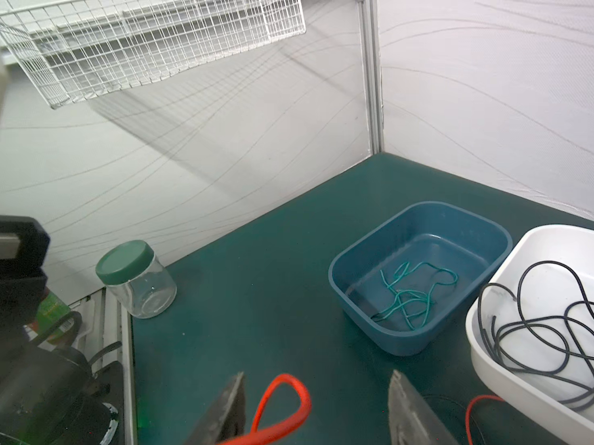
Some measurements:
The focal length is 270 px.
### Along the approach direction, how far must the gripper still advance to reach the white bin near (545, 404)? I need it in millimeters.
81 mm.

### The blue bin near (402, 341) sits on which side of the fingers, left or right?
Right.

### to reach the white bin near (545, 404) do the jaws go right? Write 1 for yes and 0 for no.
1

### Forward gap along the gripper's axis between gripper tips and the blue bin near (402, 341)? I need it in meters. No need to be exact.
0.16 m.

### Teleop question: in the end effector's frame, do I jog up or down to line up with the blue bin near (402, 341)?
Down.

